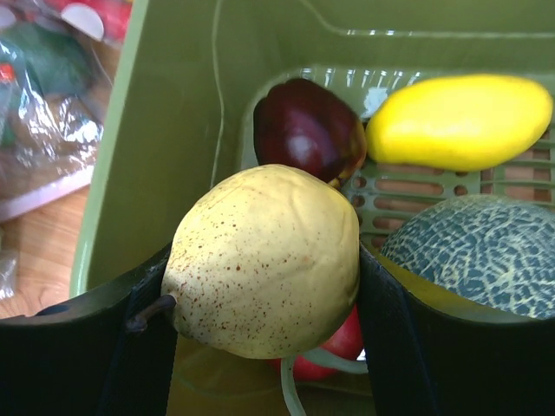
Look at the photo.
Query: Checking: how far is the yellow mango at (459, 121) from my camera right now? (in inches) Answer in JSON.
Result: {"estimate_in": 8.2}
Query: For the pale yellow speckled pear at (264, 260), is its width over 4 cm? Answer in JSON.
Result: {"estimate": true}
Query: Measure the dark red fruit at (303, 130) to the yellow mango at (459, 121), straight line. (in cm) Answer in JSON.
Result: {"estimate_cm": 9.8}
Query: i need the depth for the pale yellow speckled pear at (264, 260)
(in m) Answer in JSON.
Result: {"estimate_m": 0.099}
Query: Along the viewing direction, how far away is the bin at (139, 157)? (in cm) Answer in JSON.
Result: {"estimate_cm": 15.3}
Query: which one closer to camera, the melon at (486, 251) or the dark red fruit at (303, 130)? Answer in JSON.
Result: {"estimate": "melon"}
